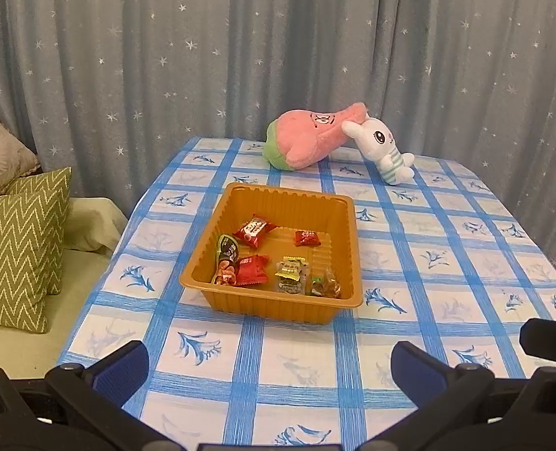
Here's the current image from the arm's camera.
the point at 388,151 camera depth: 79 centimetres.
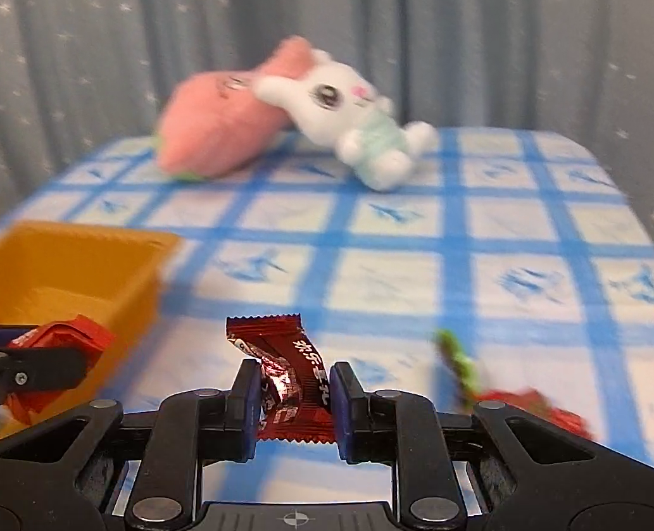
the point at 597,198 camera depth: 48 centimetres.
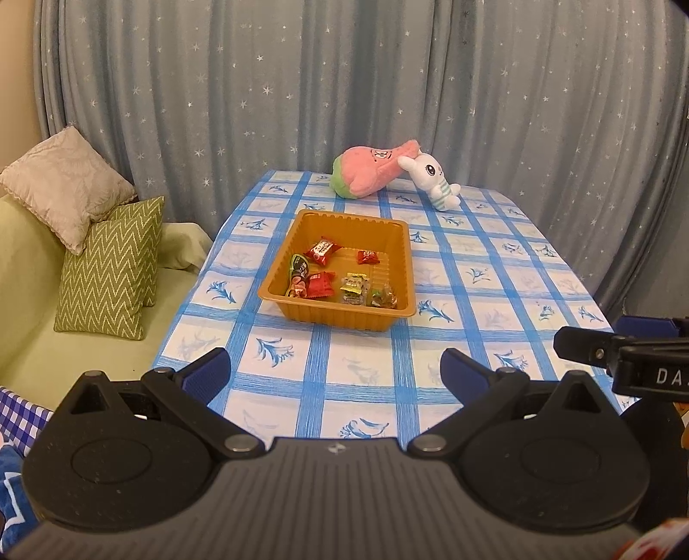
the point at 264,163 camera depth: 104 centimetres.
